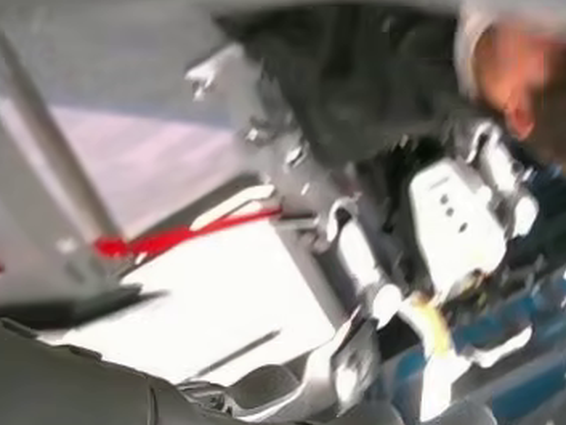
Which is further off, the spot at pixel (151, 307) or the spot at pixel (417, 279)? The spot at pixel (417, 279), it's more distant.
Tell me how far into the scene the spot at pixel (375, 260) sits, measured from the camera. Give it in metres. Looks like 1.95 metres.
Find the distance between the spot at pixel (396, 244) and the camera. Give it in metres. Roughly 2.01 metres from the viewpoint.
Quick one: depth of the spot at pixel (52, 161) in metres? Looks like 1.90 metres.
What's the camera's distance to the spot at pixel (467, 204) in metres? 1.95 metres.
